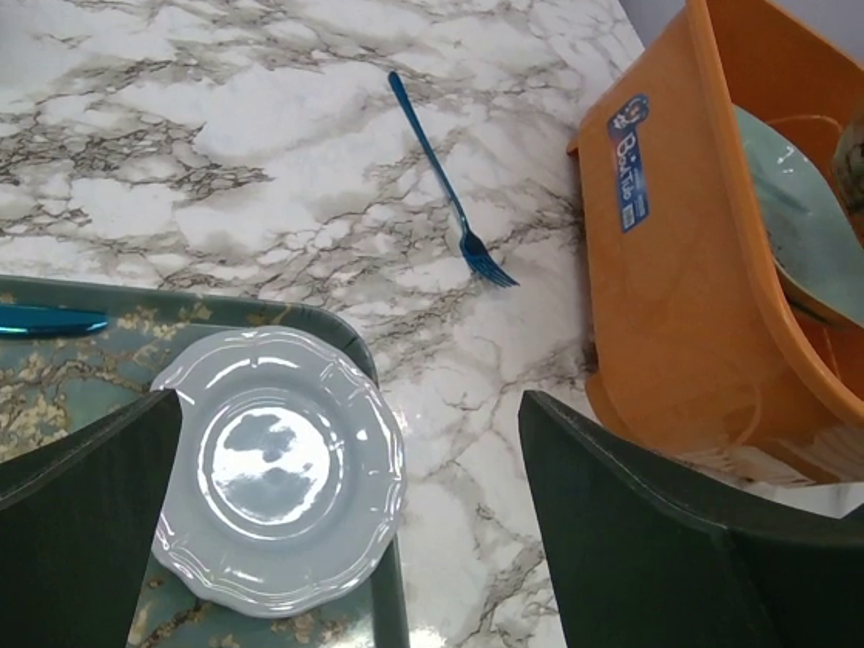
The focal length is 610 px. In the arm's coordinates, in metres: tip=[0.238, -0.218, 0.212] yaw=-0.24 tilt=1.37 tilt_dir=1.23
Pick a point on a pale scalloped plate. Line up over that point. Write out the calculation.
Pale scalloped plate: at (286, 489)
Spot straight below the gripper: (200, 520)
Error right in the picture: about 0.043 m
Error up in the picture: about 0.021 m
Picture right, in the arm's axes = (cos(yaw), sin(yaw)) = (cos(-0.24), sin(-0.24)) = (0.971, -0.238)
Picture up, in the arm's axes = (-sin(yaw), cos(yaw)) = (0.238, 0.971)
Move = error right * picture right + error up * picture up = 0.043 * (0.971, -0.238) + 0.021 * (0.238, 0.971) = (0.047, 0.010) m
Goal = tip + move = (0.238, -0.218) + (0.047, 0.010) = (0.285, -0.208) m
Distance to move = sqrt(0.047^2 + 0.010^2) = 0.048 m
Lined up already (within 0.02 m)? 0.048 >= 0.02, so no
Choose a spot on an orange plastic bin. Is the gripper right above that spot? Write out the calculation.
Orange plastic bin: at (718, 378)
Spot straight below the gripper: (200, 520)
Error right in the picture: about 0.278 m
Error up in the picture: about 0.089 m
Picture right, in the arm's axes = (cos(yaw), sin(yaw)) = (cos(-0.24), sin(-0.24)) = (0.971, -0.238)
Picture up, in the arm's axes = (-sin(yaw), cos(yaw)) = (0.238, 0.971)
Move = error right * picture right + error up * picture up = 0.278 * (0.971, -0.238) + 0.089 * (0.238, 0.971) = (0.291, 0.020) m
Goal = tip + move = (0.238, -0.218) + (0.291, 0.020) = (0.529, -0.198) m
Distance to move = sqrt(0.291^2 + 0.020^2) = 0.292 m
Lined up (within 0.02 m)? 0.292 >= 0.02, so no
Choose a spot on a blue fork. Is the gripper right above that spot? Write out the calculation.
Blue fork: at (482, 263)
Spot straight below the gripper: (200, 520)
Error right in the picture: about 0.191 m
Error up in the picture: about 0.209 m
Picture right, in the arm's axes = (cos(yaw), sin(yaw)) = (cos(-0.24), sin(-0.24)) = (0.971, -0.238)
Picture up, in the arm's axes = (-sin(yaw), cos(yaw)) = (0.238, 0.971)
Move = error right * picture right + error up * picture up = 0.191 * (0.971, -0.238) + 0.209 * (0.238, 0.971) = (0.235, 0.157) m
Goal = tip + move = (0.238, -0.218) + (0.235, 0.157) = (0.473, -0.061) m
Distance to move = sqrt(0.235^2 + 0.157^2) = 0.283 m
Lined up (within 0.02 m)? 0.283 >= 0.02, so no
